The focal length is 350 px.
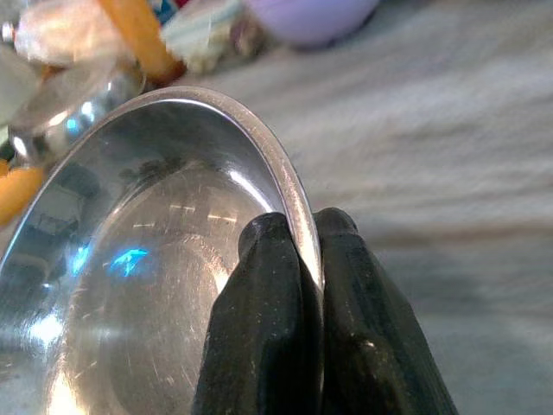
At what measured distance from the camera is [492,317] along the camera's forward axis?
0.108m

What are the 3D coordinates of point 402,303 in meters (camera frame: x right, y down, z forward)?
(0.023, 0.019, 0.064)

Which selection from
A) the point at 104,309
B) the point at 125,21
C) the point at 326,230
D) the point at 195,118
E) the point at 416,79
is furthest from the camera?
the point at 125,21

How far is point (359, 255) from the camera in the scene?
70 millimetres

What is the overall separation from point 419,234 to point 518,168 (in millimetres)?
48

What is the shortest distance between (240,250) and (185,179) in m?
0.084

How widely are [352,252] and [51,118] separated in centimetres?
35.7

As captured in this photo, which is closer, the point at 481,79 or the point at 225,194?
the point at 225,194

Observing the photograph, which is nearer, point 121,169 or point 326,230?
point 326,230

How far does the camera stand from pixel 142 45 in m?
0.379

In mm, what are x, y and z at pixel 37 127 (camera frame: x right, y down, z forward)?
(-228, -71, 332)

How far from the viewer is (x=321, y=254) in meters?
0.074

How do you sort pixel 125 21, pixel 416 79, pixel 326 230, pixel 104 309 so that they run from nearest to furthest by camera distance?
pixel 326 230 → pixel 104 309 → pixel 416 79 → pixel 125 21

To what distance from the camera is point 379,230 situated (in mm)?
148

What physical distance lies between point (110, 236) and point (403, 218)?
137 mm

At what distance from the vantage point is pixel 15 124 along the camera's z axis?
358 millimetres

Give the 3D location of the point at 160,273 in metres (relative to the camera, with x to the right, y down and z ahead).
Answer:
(-0.050, 0.030, 0.149)

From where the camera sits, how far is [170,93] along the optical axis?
0.401 feet

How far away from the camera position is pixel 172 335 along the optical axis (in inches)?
5.25

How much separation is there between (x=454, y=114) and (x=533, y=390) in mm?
128

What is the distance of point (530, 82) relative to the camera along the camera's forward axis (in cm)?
16.9

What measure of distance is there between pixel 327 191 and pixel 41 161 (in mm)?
303

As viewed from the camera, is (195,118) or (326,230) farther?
(195,118)
